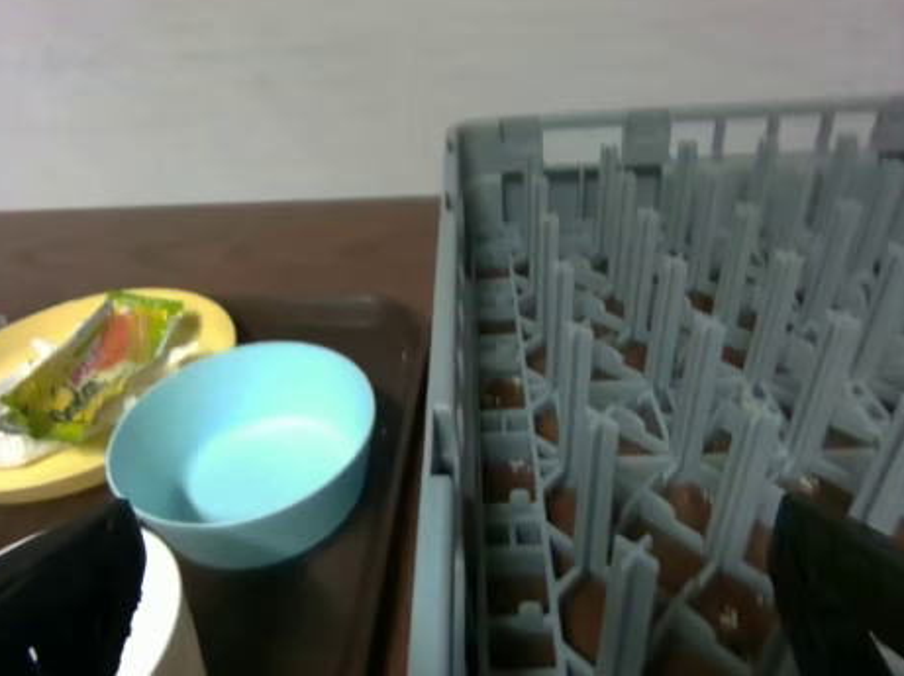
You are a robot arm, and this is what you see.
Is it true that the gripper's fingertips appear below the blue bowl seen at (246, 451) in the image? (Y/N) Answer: Y.
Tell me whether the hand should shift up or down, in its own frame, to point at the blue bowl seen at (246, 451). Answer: For pointing at the blue bowl seen at (246, 451), the required vertical shift in the tool frame is down.
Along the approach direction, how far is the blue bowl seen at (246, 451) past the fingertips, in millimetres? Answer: The blue bowl seen at (246, 451) is 197 mm ahead.
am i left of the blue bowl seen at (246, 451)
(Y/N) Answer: N.
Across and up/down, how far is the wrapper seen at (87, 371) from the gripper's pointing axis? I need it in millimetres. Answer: To center the wrapper seen at (87, 371) on the tool axis, the gripper moves 199 mm left and 101 mm down.
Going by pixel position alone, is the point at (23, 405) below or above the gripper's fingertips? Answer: In the shot, the point at (23, 405) is above the gripper's fingertips.
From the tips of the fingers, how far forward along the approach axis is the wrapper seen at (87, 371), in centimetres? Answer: Around 23.5 cm to go.
